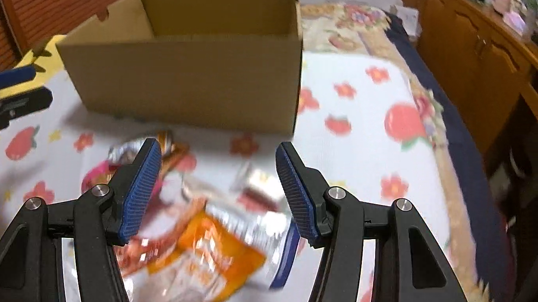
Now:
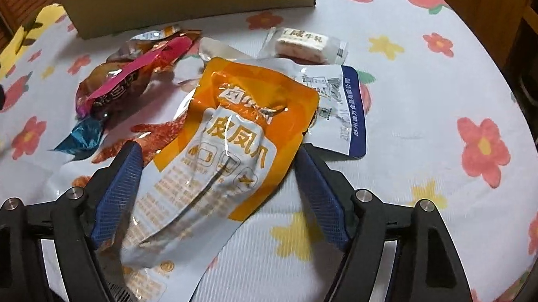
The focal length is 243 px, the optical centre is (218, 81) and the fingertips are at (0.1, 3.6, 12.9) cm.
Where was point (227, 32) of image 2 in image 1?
[210, 151]
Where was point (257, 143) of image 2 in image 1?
[209, 280]
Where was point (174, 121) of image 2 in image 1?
[159, 239]
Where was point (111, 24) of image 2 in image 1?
[113, 108]
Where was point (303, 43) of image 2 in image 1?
[264, 191]
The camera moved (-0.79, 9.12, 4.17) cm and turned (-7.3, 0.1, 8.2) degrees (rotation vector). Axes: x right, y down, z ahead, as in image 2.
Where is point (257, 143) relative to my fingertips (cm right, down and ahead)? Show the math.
Same point in image 1: (209, 280)
Lens distortion: too large to triangulate
Depth by eye ≈ 10.4 cm
Right of the camera = (x − centre x) × depth ÷ focal length = (257 − 218) × 10.4 ÷ 243 = 1.7 cm
Down from the camera = (y − centre y) × depth ÷ focal length = (143 − 81) × 10.4 ÷ 243 = 2.7 cm
Offset = (right, down, depth) − fingertips = (1.7, 2.7, 10.4) − (0.1, 3.6, 12.9) = (1.6, -0.9, -2.5) cm
Between the fingers? maybe
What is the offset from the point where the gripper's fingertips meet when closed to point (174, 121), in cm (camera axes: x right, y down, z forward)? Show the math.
Same point in image 1: (159, 239)
Lens distortion: too large to triangulate
Depth by eye ≈ 13.6 cm
Right of the camera = (x − centre x) × depth ÷ focal length = (174 − 218) × 13.6 ÷ 243 = -2.5 cm
Down from the camera = (y − centre y) × depth ÷ focal length = (121 − 81) × 13.6 ÷ 243 = 2.2 cm
Offset = (right, down, depth) − fingertips = (-2.5, 2.2, 13.6) − (0.1, 3.6, 12.9) = (-2.6, -1.4, 0.7) cm
Between the fingers? maybe
